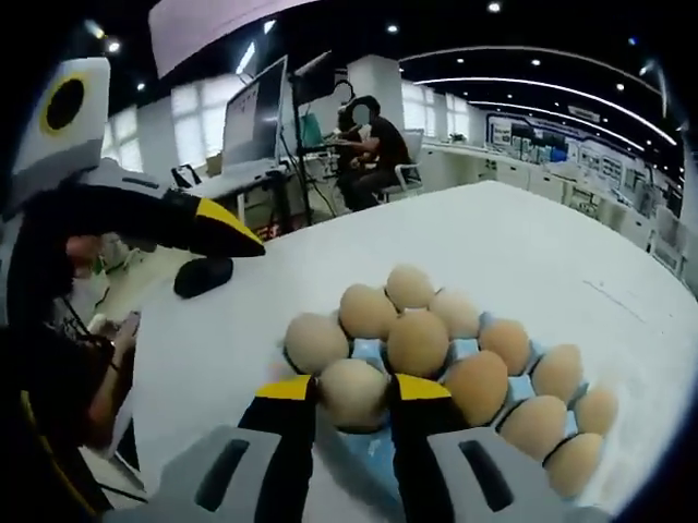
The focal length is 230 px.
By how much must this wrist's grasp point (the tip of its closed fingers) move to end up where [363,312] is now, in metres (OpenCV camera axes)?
(-0.004, -0.026, 0.033)

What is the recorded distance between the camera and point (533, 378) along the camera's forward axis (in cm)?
10.4

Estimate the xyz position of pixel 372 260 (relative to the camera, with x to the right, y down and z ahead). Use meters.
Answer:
(0.027, -0.012, 0.314)

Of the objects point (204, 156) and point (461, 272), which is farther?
point (204, 156)

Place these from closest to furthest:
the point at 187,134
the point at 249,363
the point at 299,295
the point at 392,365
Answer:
1. the point at 392,365
2. the point at 249,363
3. the point at 299,295
4. the point at 187,134

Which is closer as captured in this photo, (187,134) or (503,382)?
(503,382)

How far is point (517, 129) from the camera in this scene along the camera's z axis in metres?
3.56

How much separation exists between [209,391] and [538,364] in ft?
0.84

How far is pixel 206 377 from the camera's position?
0.16 meters

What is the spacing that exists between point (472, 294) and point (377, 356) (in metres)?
0.16

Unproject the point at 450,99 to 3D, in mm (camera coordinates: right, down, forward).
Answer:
(2718, -4736, 4661)

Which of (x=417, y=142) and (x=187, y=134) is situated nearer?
(x=417, y=142)

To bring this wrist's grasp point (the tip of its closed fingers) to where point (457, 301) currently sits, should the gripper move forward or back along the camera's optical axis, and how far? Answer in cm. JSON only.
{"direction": "forward", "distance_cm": 3.3}

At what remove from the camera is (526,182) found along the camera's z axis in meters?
1.78

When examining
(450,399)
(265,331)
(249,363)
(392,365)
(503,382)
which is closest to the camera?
(450,399)

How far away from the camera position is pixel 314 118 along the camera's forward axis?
1.33 m

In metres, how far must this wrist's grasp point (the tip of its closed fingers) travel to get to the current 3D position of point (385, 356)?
0.02

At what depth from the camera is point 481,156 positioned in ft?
7.73

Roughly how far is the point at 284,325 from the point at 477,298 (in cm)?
21.1

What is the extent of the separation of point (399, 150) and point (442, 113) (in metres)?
5.00

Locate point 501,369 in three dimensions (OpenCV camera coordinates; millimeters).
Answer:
(84, 57, 102)

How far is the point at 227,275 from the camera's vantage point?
0.958 ft

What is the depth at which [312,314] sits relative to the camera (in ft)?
0.52

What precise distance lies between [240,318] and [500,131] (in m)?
7.29

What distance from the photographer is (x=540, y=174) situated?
1.61 meters

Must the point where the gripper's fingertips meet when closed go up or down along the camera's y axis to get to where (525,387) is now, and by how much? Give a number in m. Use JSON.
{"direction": "down", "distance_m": 0.018}

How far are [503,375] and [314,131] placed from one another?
166.3 cm
